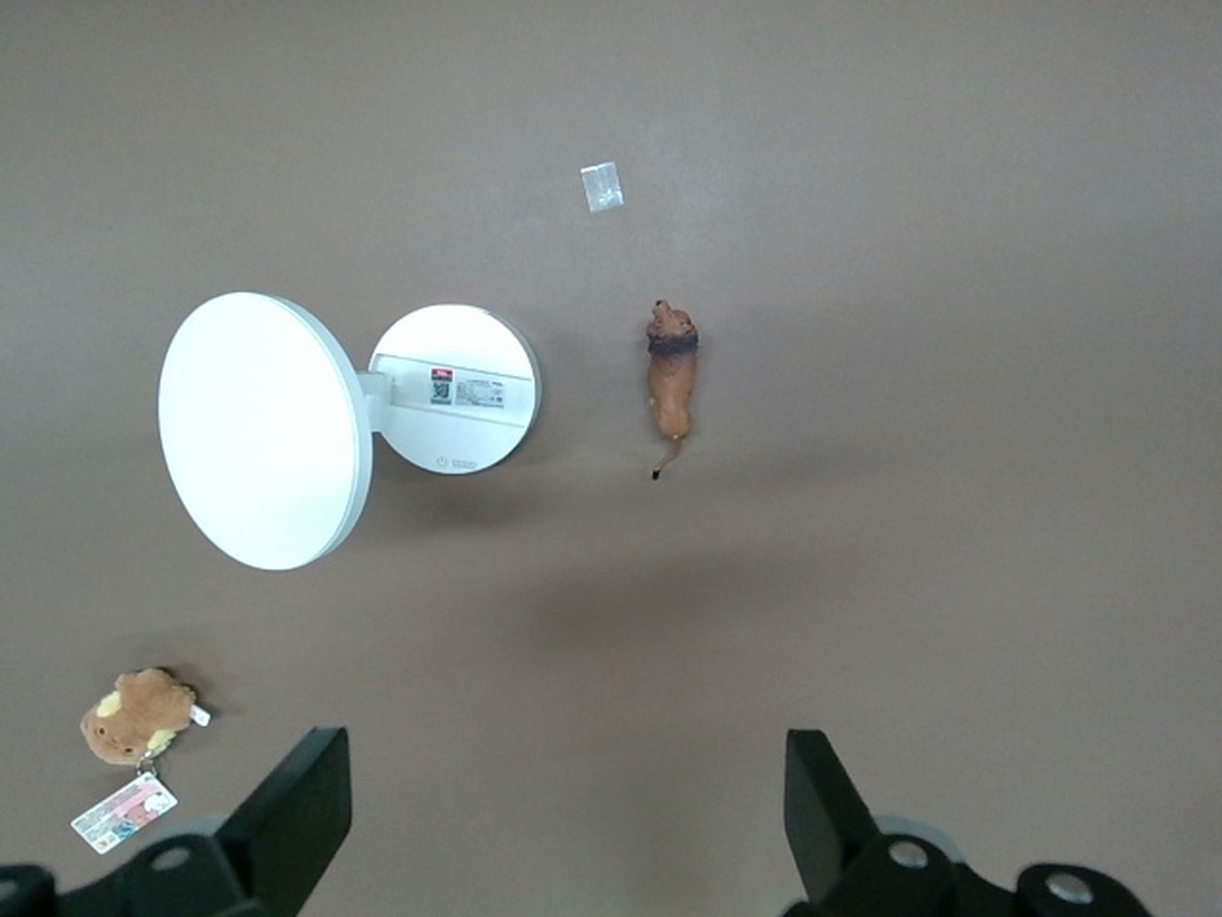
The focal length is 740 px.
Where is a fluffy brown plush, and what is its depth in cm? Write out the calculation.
Location: (134, 725)
Opposite edges: (113, 693), (167, 744)
Size in pixels = √((167 − 113)² + (744 − 693)²) = 74 px
Actual size ≈ 5.7 cm
Depth = focal length × actual size ÷ size in pixels = 740 × 5.7 ÷ 74 = 57.0 cm
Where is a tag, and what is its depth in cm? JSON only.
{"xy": [142, 801], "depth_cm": 61.0}
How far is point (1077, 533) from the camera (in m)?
0.56
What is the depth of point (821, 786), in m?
0.12
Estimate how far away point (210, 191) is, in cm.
52.0
